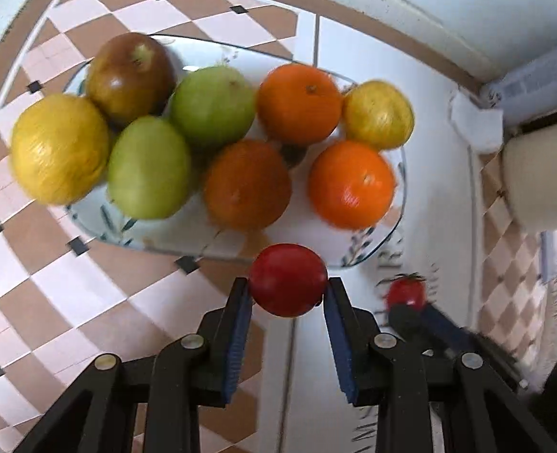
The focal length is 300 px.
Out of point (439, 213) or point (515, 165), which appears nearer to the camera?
point (439, 213)

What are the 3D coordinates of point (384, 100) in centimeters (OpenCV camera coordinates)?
(7.2, -8.5, 17.6)

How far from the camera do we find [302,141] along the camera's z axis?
19.8cm

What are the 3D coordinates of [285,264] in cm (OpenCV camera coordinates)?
(0.3, 1.5, 11.8)

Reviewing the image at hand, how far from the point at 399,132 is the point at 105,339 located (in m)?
0.256

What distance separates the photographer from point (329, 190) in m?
0.186

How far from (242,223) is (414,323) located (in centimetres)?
11.5

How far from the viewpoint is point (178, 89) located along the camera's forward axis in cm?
15.3

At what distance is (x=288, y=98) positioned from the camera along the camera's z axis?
17.7cm

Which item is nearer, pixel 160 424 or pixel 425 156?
pixel 160 424

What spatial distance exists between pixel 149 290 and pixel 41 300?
3.56 inches

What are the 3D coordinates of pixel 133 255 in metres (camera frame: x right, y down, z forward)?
(-0.102, 0.022, 0.188)

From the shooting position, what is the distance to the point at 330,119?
7.49 inches

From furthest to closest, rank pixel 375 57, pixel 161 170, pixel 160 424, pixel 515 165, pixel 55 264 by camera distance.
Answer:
pixel 515 165, pixel 375 57, pixel 55 264, pixel 161 170, pixel 160 424

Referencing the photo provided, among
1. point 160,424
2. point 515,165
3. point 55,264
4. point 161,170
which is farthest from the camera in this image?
point 515,165

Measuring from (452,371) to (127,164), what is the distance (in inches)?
6.45

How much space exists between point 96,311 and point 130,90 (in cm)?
15.0

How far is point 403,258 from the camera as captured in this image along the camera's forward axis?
10.19 inches

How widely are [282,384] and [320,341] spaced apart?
0.047 meters

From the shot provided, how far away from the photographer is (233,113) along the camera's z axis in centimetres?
15.8

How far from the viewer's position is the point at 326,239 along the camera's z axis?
21.8 cm

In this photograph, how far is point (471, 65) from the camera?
1.051 ft

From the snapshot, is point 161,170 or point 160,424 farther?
point 161,170
